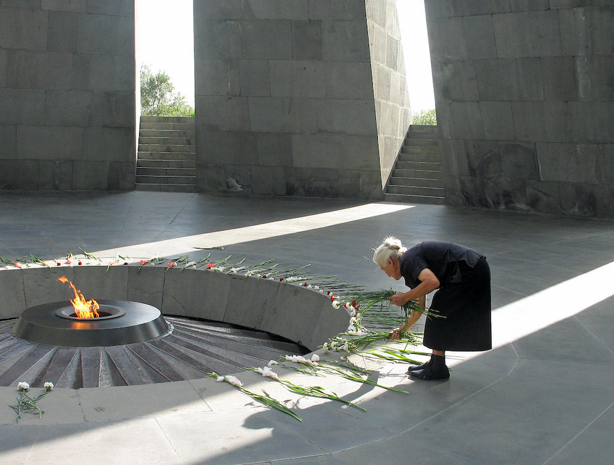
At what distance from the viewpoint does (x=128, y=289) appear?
808cm

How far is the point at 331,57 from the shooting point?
50.9ft

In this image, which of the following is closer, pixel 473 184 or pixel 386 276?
pixel 386 276

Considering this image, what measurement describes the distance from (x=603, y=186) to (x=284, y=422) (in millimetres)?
10856

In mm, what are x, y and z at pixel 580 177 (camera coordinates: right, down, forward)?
(5425, -1084, 12836)

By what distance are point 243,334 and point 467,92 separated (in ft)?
29.0

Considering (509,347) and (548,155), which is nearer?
(509,347)

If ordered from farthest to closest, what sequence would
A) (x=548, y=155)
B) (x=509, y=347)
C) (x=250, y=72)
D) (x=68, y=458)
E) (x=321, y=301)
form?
(x=250, y=72) > (x=548, y=155) > (x=321, y=301) > (x=509, y=347) > (x=68, y=458)

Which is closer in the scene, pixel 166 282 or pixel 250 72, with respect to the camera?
pixel 166 282

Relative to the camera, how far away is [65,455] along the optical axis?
3.12m

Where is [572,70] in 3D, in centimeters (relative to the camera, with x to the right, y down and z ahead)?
(510, -310, 1243)

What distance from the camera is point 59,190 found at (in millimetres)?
16016

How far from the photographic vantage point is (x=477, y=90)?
1388 centimetres

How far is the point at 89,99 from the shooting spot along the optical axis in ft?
52.4

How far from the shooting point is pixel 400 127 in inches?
683

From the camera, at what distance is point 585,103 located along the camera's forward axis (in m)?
12.4

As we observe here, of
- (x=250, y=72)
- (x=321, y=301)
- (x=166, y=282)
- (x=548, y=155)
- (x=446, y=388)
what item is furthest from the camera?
(x=250, y=72)

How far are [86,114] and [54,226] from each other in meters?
6.17

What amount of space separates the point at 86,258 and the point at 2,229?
2.73 metres

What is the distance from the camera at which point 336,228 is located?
37.2ft

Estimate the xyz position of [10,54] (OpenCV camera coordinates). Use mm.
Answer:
(-7015, -4211, 15352)

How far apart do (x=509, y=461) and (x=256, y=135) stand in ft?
44.2

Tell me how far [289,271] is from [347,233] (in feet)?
10.5
